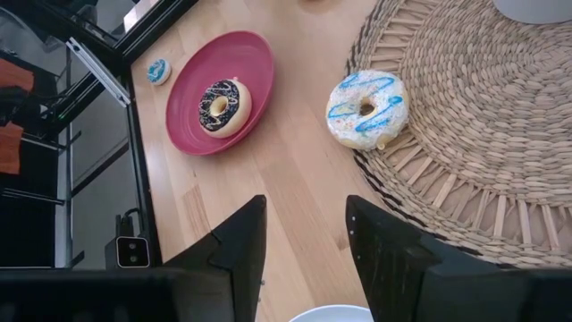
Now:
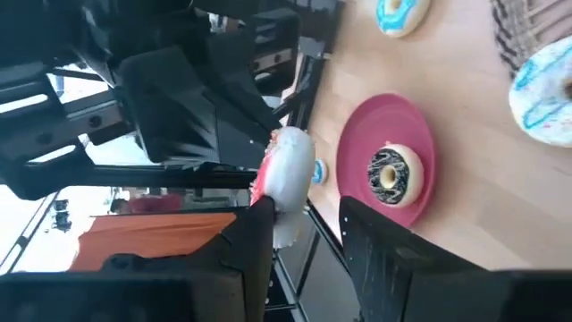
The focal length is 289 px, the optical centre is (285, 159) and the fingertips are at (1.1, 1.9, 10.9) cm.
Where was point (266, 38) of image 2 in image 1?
out of view
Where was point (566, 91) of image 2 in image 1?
[360, 106]
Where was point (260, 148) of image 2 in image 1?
out of view
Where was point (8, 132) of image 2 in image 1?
out of view
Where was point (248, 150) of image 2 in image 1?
out of view
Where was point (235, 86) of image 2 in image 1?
out of view
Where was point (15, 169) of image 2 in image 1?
out of view
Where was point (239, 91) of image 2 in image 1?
out of view
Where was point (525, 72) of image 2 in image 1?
[350, 79]
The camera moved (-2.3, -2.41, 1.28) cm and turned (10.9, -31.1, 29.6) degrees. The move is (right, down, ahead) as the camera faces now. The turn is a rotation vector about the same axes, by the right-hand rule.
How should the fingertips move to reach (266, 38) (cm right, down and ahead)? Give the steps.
Match in image 1: out of view, so can't triangulate
Estimated depth: about 19.5 cm
Right of the camera = (x - centre x) * depth / focal length = (266 - 285) * 19.5 / 289 = -1.3 cm
Down from the camera = (y - centre y) * depth / focal length = (38 - 159) * 19.5 / 289 = -8.2 cm
From the fingertips = (right, down, depth) - fingertips = (-1.3, -8.2, 19.5) - (1.1, 1.9, 10.9) = (-2.4, -10.1, 8.6) cm
Would the fingertips close on that exact spot? no
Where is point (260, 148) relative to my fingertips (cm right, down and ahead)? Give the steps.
Match in image 1: out of view, so can't triangulate
Estimated depth: about 13.0 cm
Right of the camera = (x - centre x) * depth / focal length = (260 - 285) * 13.0 / 289 = -1.1 cm
Down from the camera = (y - centre y) * depth / focal length = (148 - 159) * 13.0 / 289 = -0.5 cm
From the fingertips = (right, down, depth) - fingertips = (-1.1, -0.5, 13.0) - (1.1, 1.9, 10.9) = (-2.2, -2.4, 2.1) cm
Would the fingertips close on that exact spot? no
